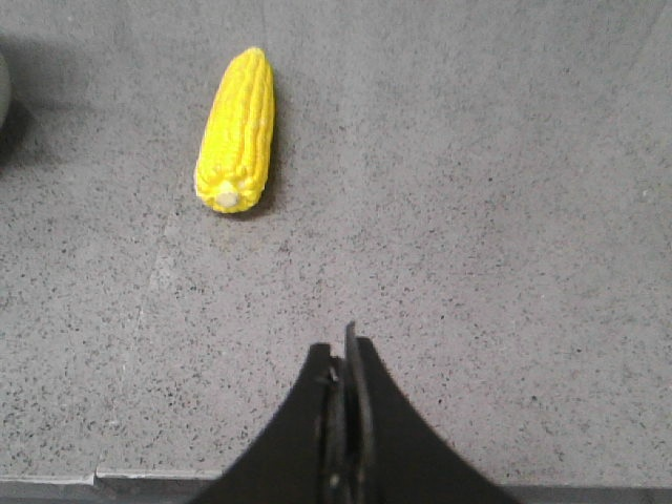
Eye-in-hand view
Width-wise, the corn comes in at 4.7 cm.
